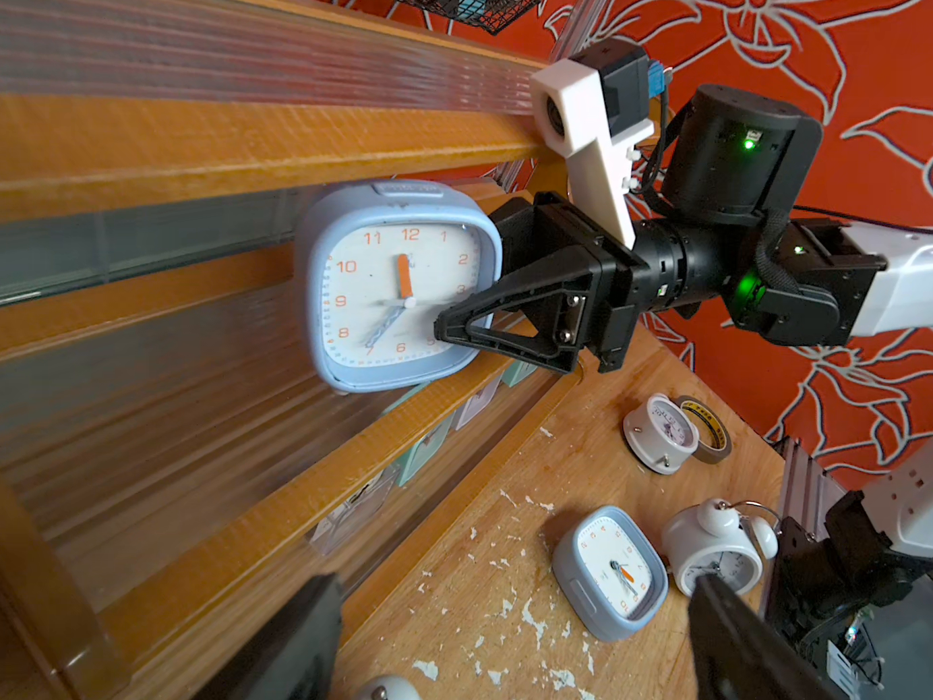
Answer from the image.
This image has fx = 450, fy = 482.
* **the blue clock @ [396, 242] along-axis distance ahead of gripper:** 139 mm
* **the blue clock @ [396, 242] alignment move from the tool axis:** left: 51 mm, up: 31 mm
